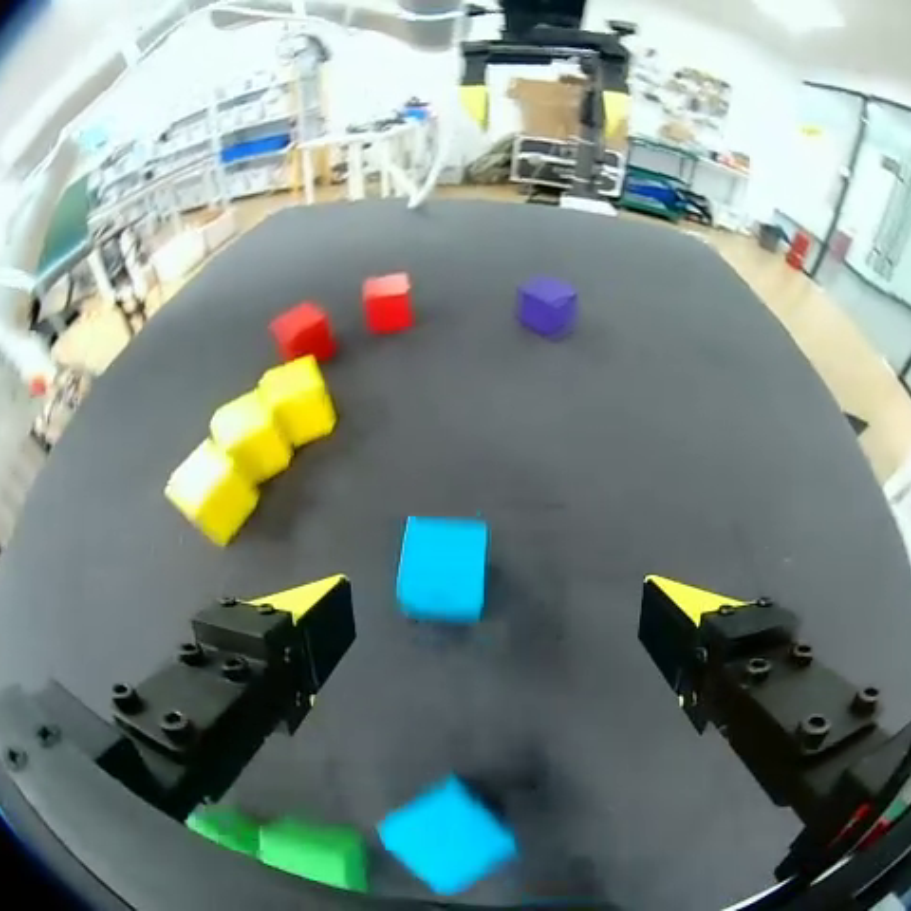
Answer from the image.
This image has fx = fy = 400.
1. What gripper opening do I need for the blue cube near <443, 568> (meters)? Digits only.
0.030
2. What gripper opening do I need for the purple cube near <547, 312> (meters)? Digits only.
0.041
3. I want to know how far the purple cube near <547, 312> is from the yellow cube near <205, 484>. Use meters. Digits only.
0.232
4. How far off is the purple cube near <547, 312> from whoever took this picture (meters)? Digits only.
0.268
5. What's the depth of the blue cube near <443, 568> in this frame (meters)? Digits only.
0.134
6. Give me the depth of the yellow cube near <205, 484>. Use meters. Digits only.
0.139
